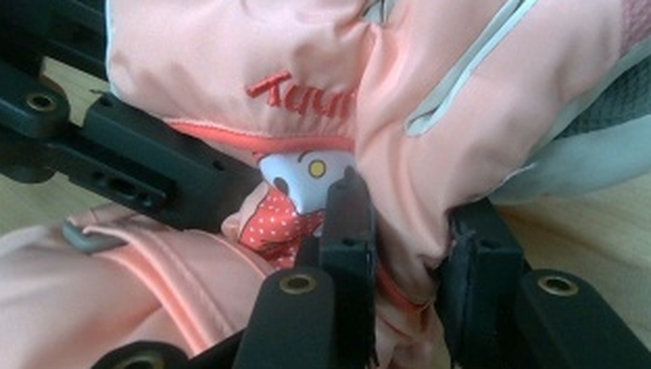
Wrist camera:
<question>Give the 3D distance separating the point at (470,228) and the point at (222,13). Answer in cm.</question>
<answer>About 5.7 centimetres, straight-line.</answer>
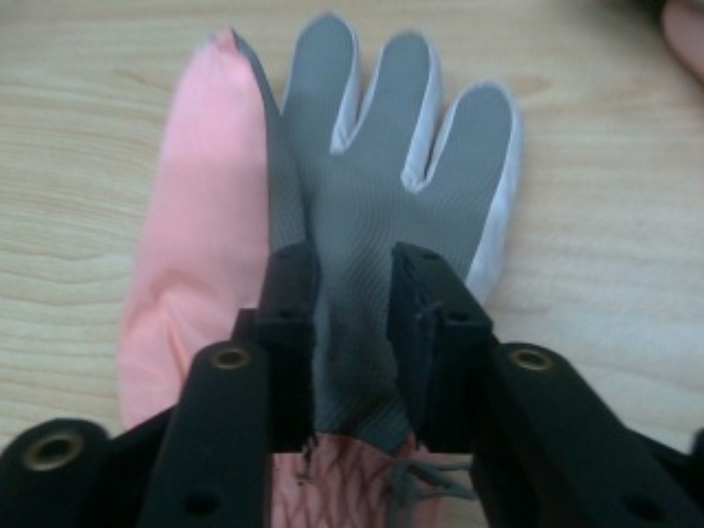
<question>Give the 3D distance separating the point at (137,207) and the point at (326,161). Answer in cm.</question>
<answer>About 8.4 centimetres, straight-line.</answer>
